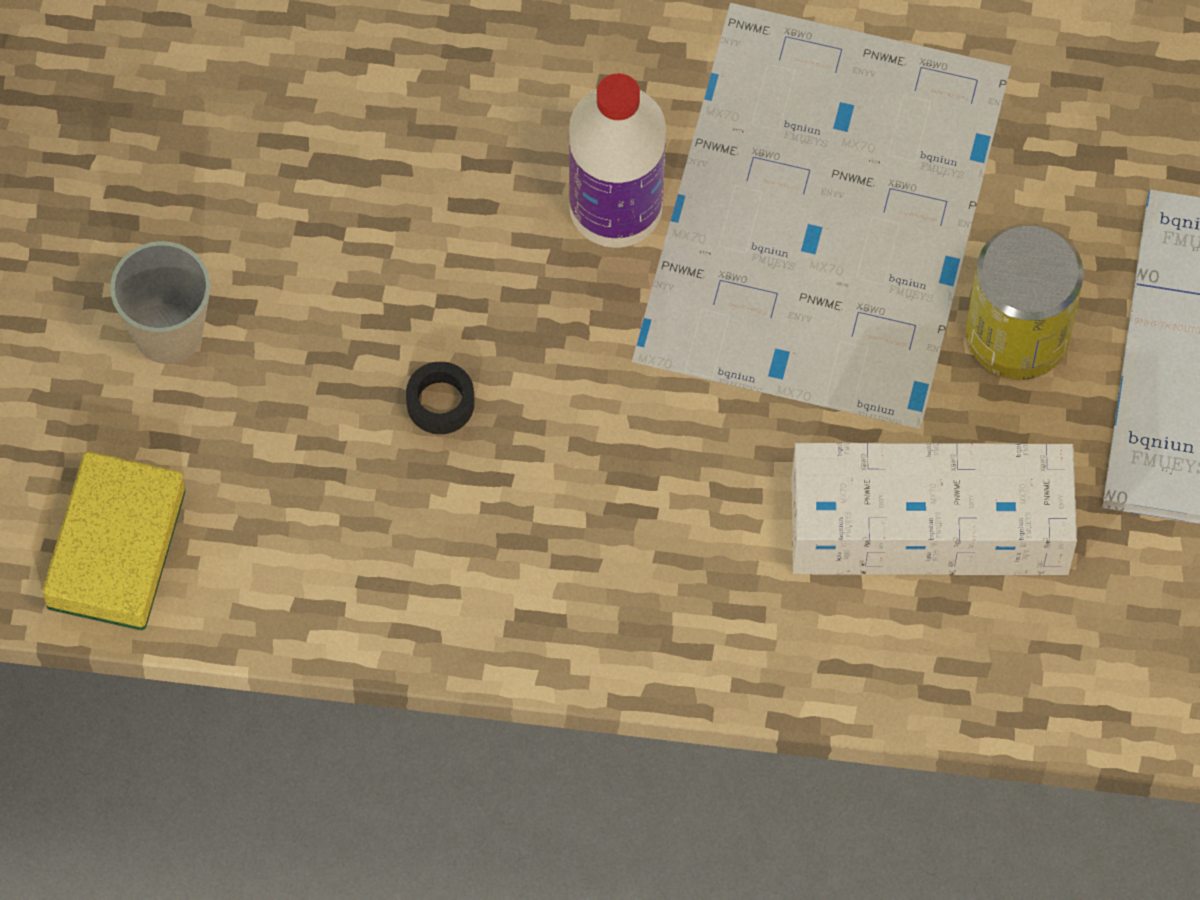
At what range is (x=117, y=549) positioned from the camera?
11.511ft

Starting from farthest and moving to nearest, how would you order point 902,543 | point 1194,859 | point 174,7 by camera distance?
1. point 1194,859
2. point 174,7
3. point 902,543

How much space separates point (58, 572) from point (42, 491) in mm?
82

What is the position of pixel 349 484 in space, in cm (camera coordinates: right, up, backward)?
(-17.6, -2.4, -356.3)

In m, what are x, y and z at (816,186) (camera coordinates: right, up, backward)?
(0.156, 0.190, -3.657)

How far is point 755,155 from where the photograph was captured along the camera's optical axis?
12.029ft

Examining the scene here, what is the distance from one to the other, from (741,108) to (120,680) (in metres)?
0.817

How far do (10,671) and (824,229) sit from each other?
2.939 feet

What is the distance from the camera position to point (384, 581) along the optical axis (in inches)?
139.15

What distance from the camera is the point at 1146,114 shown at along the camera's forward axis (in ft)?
12.080

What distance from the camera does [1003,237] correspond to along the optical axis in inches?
138.59

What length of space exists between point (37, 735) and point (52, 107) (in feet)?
2.204

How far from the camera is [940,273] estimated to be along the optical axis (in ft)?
11.910

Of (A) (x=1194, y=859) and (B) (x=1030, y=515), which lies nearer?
(B) (x=1030, y=515)

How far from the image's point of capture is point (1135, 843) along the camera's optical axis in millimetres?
4113

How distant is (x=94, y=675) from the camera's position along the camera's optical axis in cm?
416.4

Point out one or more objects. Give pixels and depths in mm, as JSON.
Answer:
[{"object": "sponge", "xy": [114, 541], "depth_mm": 3511}]

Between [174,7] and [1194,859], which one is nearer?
[174,7]
